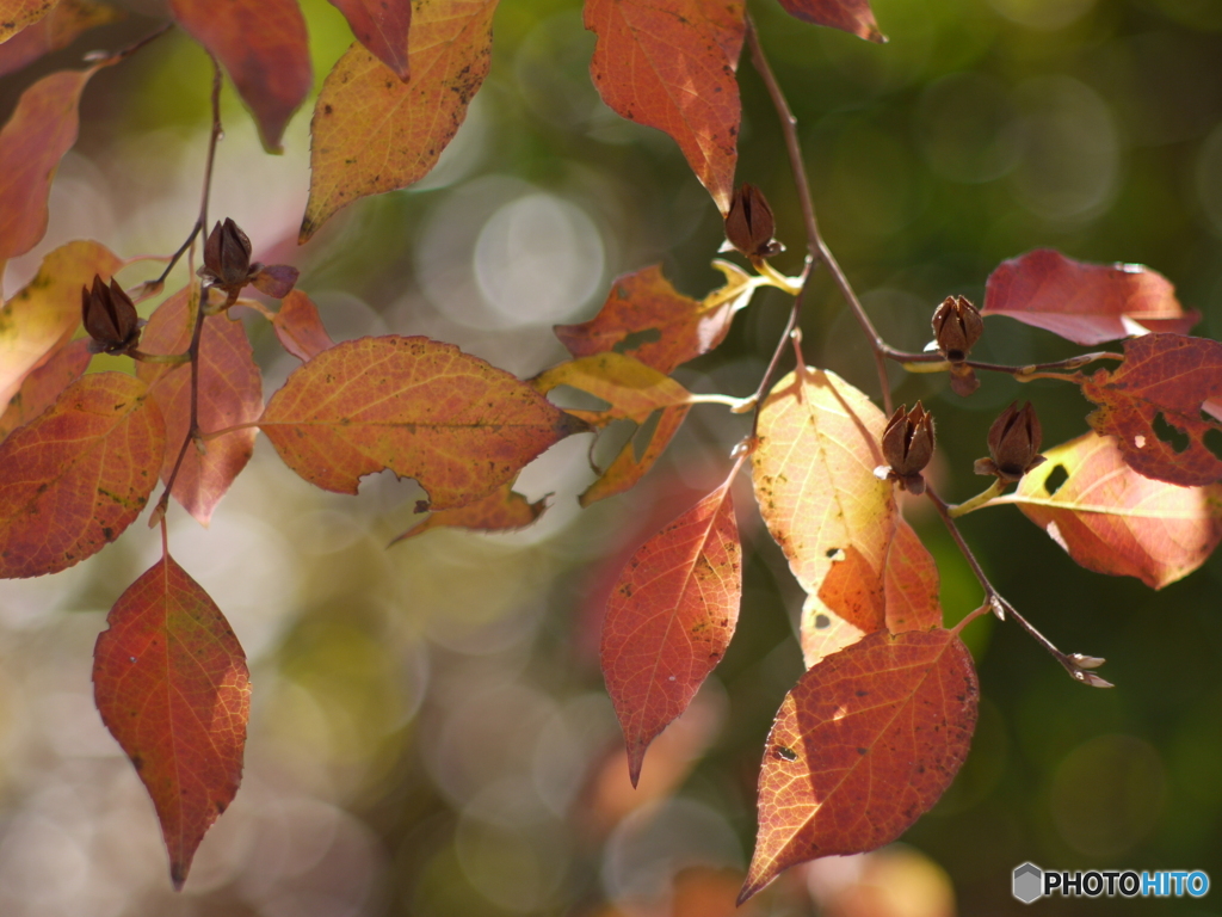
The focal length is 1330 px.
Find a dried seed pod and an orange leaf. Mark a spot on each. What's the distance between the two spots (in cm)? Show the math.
Dried seed pod: at (908, 447), depth ≈ 26.0 cm
Orange leaf: at (176, 701), depth ≈ 25.0 cm
Offset across the image ≈ 14.7 cm
Depth offset = 26.0 - 25.0 = 1.0 cm
Straight-line distance = √(offset across the image² + depth offset²) = √(14.7² + 1.0²) = 14.7 cm
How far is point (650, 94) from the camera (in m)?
0.257
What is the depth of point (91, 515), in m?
0.254
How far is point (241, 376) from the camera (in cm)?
29.6
